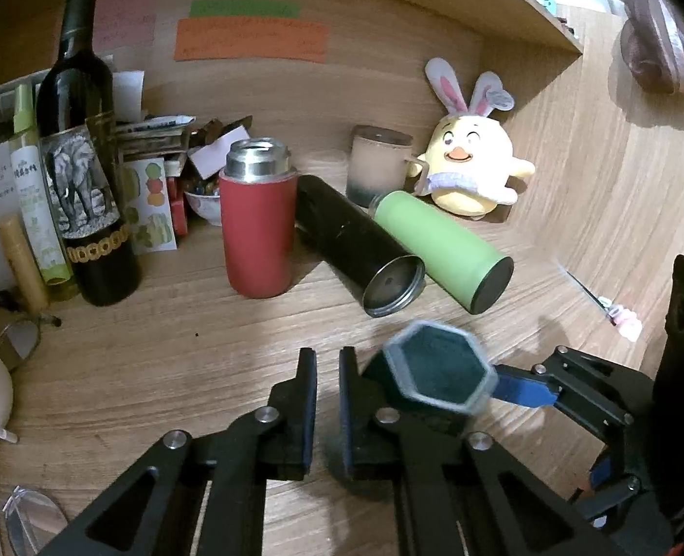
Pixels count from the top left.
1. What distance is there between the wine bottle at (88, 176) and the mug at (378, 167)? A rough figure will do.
Close to 350 mm.
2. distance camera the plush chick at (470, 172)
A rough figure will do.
Maybe 405 mm.
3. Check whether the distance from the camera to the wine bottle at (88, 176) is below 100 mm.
No.
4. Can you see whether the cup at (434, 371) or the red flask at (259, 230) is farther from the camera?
The red flask is more distant.
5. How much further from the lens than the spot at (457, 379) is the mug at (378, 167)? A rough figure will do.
293 mm, approximately.
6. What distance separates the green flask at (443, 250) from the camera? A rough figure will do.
I'd say 276 mm.
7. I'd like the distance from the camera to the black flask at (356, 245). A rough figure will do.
Roughly 246 mm from the viewpoint.
